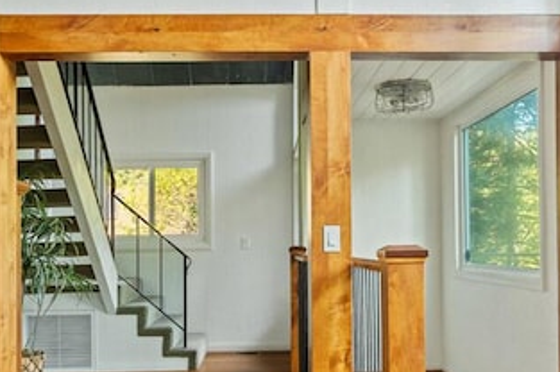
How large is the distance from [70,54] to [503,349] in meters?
3.23

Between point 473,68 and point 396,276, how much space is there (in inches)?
94.1

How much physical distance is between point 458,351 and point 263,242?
7.84 feet

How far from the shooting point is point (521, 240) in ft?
13.6

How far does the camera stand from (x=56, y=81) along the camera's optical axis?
4174 millimetres

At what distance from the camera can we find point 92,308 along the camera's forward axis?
555 centimetres

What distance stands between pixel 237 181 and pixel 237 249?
71 cm

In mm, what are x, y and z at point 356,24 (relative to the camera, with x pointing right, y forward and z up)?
(349, 3005, 732)

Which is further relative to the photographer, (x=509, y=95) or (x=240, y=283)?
(x=240, y=283)

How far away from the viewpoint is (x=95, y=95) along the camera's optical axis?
675cm

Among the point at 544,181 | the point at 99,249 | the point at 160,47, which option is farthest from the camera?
the point at 99,249

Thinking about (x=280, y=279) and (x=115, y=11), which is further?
(x=280, y=279)

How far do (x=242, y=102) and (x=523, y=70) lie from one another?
3403mm

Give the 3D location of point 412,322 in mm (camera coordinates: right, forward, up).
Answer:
(457, 2186, -475)

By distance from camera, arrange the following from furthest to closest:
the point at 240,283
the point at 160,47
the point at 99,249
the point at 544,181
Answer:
the point at 240,283 > the point at 99,249 > the point at 544,181 > the point at 160,47

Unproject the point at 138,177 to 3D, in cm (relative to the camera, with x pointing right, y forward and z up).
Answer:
(-152, 686, 8)

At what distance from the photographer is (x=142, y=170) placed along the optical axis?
6.86 m

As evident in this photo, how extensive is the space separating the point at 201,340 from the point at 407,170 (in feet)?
8.16

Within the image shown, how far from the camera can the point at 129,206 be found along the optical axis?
658 cm

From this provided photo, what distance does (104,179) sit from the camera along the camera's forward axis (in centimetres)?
606

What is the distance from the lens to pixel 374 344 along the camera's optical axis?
279 cm

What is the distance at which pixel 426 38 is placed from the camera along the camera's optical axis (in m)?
3.01
